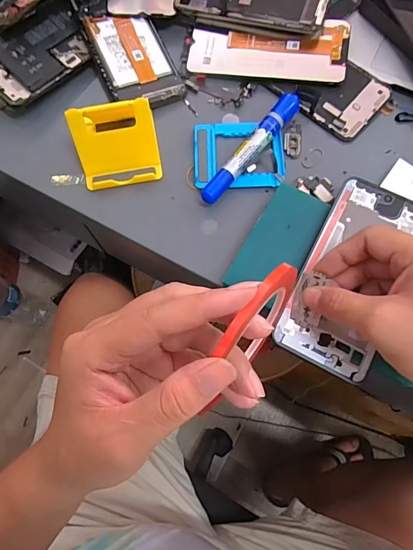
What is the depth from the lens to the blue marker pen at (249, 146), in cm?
35.3
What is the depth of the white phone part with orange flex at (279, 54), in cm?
38.5
